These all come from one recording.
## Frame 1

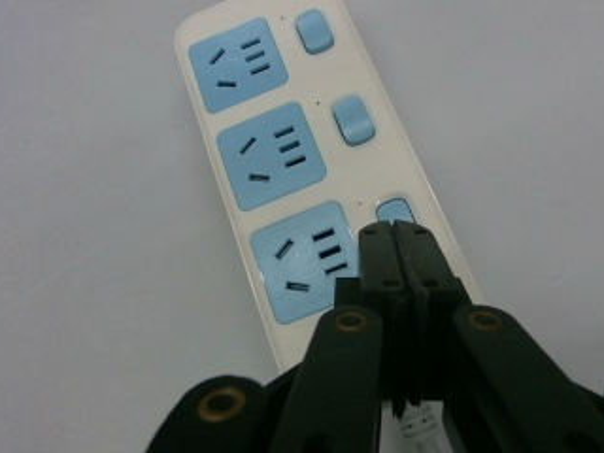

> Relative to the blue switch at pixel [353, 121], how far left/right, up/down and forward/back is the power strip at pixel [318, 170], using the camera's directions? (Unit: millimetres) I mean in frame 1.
left 13 mm, down 18 mm, back 2 mm
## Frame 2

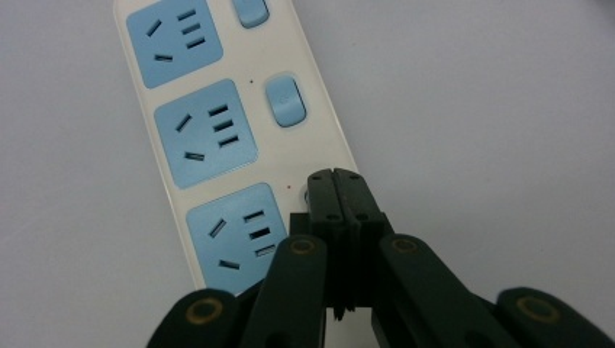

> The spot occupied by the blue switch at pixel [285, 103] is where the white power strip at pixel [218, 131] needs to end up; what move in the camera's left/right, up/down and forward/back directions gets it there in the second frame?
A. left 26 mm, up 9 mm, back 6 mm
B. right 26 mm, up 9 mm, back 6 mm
B. right 26 mm, up 9 mm, back 6 mm
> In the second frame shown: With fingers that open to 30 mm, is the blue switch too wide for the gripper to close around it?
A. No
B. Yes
A. No
